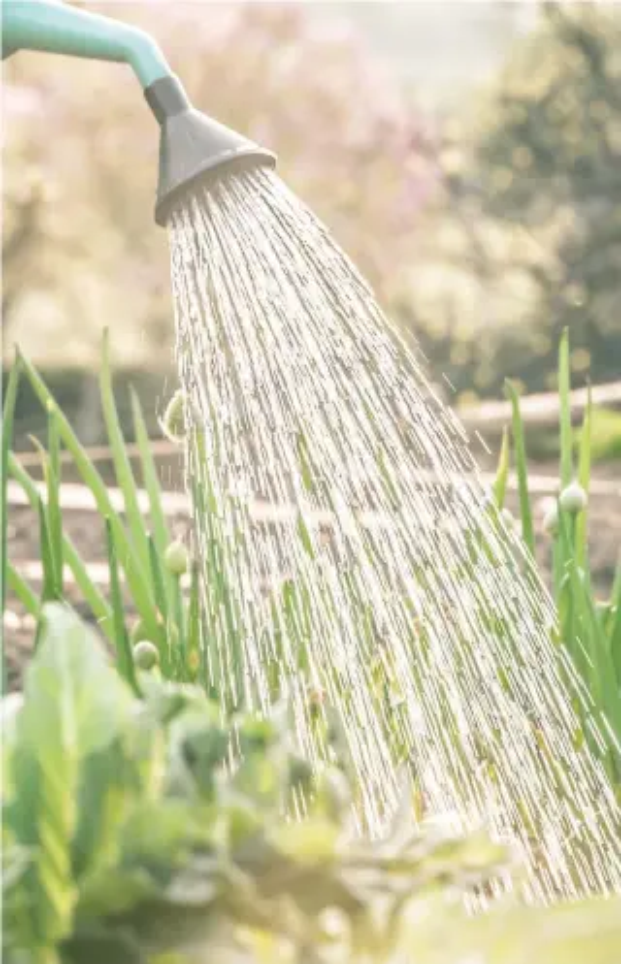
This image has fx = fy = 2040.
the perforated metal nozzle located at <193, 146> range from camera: 152.3 cm
